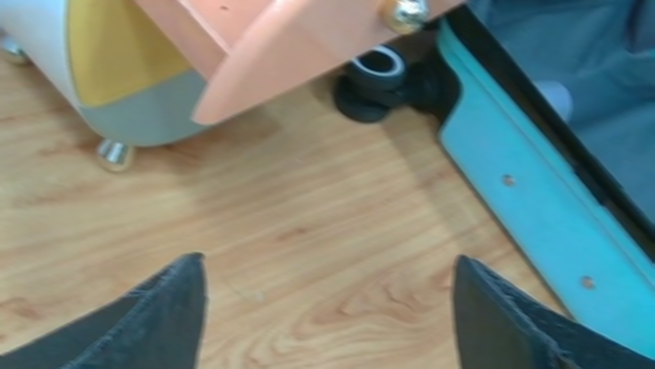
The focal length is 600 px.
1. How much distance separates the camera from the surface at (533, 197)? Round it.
about 45 cm
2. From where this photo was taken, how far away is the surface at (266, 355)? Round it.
about 38 cm
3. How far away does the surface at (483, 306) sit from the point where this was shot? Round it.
about 12 cm
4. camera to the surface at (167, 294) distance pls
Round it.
about 11 cm
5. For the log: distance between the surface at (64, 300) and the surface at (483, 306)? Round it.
about 32 cm
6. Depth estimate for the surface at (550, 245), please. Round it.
about 45 cm
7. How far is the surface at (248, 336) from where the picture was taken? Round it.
about 38 cm
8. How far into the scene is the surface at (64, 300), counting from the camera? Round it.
about 36 cm
